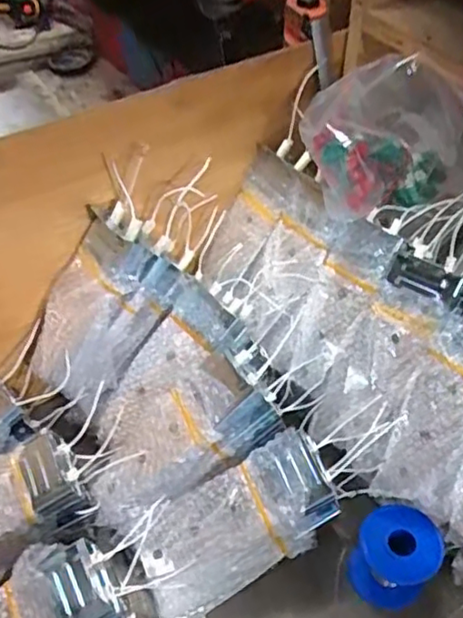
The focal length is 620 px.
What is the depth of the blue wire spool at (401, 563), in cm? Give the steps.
Endpoints: (395, 503), (395, 611)
Actual span ~ 8.8 cm
Span in the image = 611 - 503 = 108 px
Distance from the camera = focal length * actual span / span in the image = 620 * 8.8 / 108 = 50.5 cm
